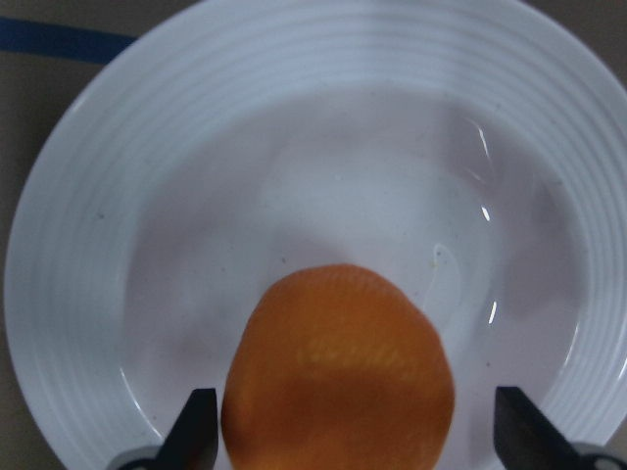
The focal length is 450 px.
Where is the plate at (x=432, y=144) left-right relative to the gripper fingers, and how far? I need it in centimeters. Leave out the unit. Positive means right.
2.6
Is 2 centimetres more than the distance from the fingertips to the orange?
no
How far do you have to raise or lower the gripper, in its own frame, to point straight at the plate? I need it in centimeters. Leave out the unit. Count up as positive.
8.8
